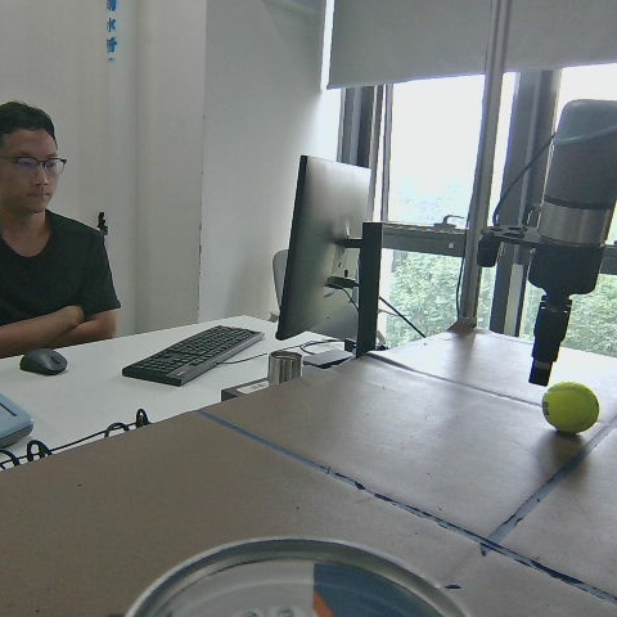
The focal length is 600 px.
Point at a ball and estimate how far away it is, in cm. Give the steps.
Pixel: (568, 401)
Opposite edges: (570, 382), (570, 432)
Size in pixels = 432 - 382 = 50 px
Actual size ~ 6.4 cm
Depth = focal length * actual size / size in pixels = 600 * 6.4 / 50 = 76.8 cm
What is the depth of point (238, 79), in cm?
249.1
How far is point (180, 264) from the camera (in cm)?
257.2
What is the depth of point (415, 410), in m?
0.844
